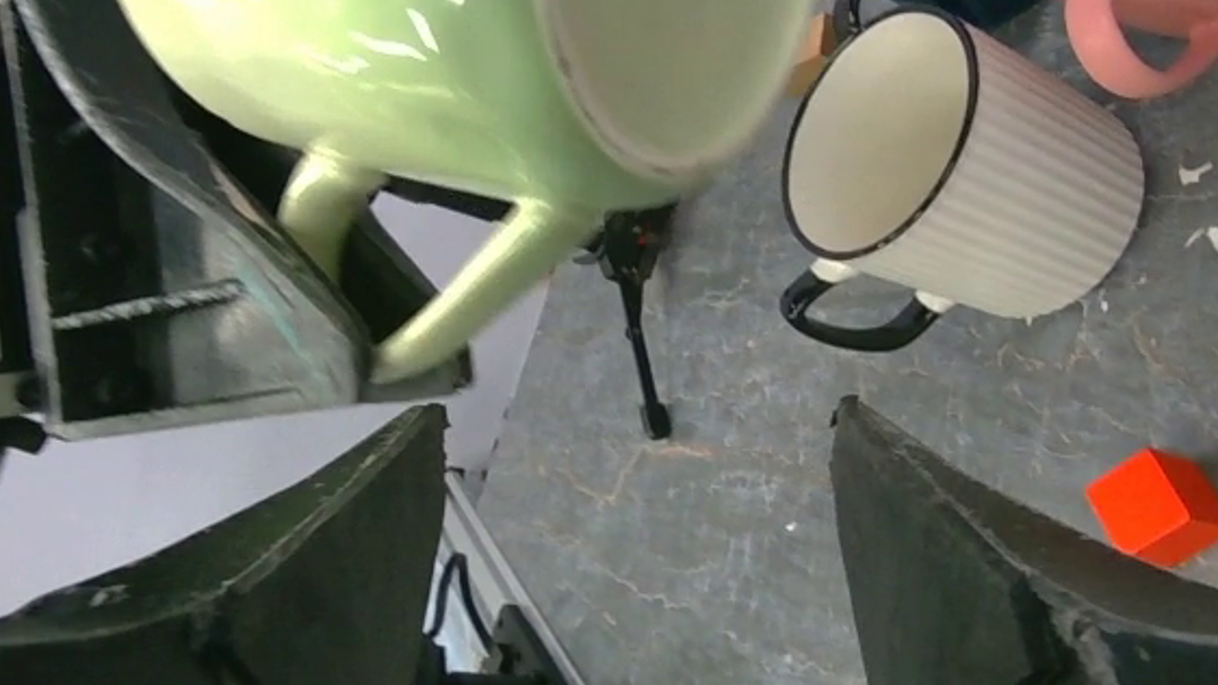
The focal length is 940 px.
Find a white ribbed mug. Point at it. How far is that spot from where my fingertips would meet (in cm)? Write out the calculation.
Where the fingertips would meet: at (637, 423), depth ≈ 15.0 cm
White ribbed mug: at (961, 178), depth ≈ 27.9 cm
Ahead = object depth − fingertip depth = 27.9 − 15.0 = 12.9 cm
Right of the fingertips ≈ 9.5 cm
Down from the fingertips ≈ -5.8 cm
Straight-line distance = √(ahead² + right² + down²) = √(12.9² + 9.5² + (-5.8)²) = 17.0 cm
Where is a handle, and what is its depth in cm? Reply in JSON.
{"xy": [1121, 74], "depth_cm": 25.9}
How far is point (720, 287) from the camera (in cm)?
54.6
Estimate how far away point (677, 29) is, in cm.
12.6
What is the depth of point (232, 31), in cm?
11.9
